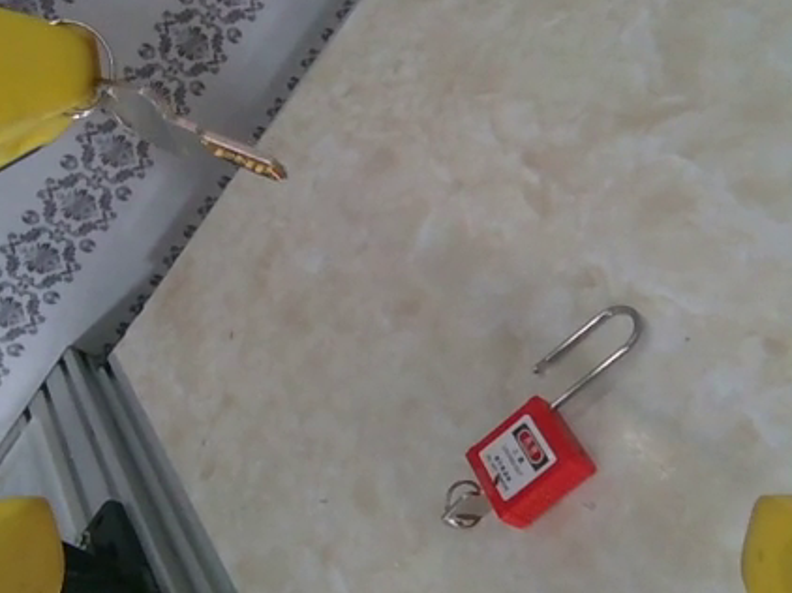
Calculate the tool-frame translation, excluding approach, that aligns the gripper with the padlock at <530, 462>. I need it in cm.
It's 5.8 cm right and 15.1 cm down.
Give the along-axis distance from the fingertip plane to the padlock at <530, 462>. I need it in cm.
I'd say 18.4 cm.
